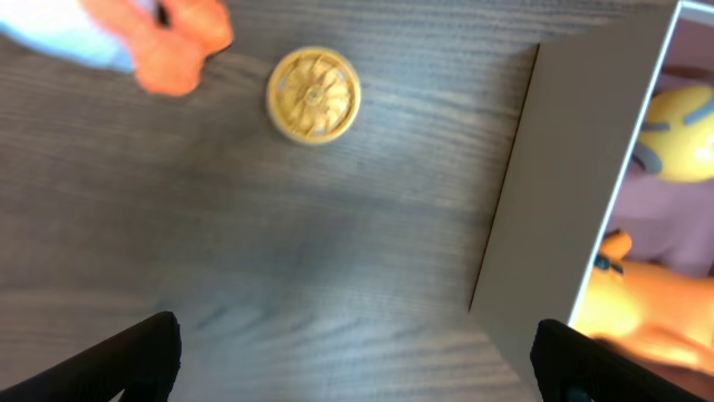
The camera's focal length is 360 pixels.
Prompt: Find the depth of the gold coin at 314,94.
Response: 7.8 inches.

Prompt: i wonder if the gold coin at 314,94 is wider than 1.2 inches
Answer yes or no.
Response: Yes.

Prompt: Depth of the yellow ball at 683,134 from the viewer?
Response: 7.8 inches.

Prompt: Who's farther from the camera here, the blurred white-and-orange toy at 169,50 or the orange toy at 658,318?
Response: The orange toy.

